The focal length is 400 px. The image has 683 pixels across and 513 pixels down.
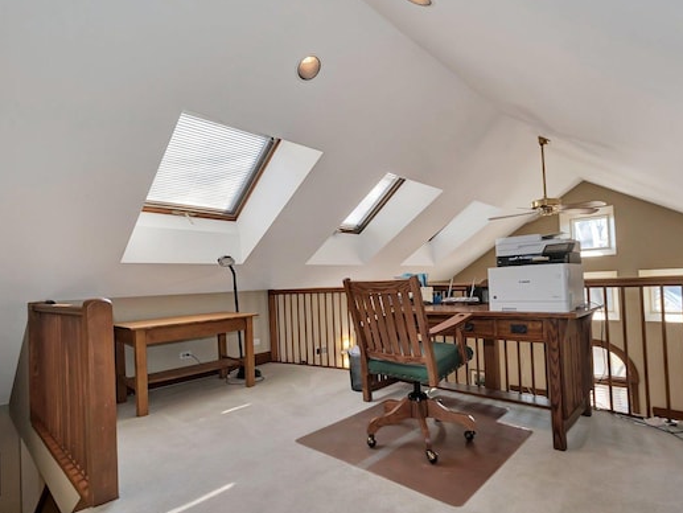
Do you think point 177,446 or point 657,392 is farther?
point 657,392

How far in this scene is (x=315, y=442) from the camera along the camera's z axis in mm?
2594

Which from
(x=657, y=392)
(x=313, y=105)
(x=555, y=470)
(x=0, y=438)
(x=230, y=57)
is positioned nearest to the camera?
(x=555, y=470)

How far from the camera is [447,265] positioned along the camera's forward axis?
756 centimetres

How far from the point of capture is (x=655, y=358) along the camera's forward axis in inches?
243

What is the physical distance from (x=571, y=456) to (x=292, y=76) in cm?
292

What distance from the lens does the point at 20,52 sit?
195 centimetres

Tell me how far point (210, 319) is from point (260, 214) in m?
1.12

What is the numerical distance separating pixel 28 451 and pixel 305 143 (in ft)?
11.5

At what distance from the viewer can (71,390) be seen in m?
2.40

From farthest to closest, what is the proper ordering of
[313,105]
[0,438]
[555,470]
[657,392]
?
[657,392]
[0,438]
[313,105]
[555,470]

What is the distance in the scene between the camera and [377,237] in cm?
566

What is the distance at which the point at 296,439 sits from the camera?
8.71ft

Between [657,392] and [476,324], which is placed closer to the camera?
[476,324]

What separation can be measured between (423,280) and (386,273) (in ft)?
10.4

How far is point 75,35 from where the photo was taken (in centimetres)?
199

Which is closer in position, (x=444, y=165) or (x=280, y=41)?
(x=280, y=41)

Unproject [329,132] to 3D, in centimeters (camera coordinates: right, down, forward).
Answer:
(-10, -104, 335)

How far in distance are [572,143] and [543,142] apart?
0.55 m

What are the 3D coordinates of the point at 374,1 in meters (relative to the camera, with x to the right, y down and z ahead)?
(0.21, -1.57, 2.44)

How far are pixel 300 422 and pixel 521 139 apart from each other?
4.26 metres

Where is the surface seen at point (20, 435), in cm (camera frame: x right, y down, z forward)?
(-285, 159, 369)

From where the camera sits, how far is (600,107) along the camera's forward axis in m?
2.48
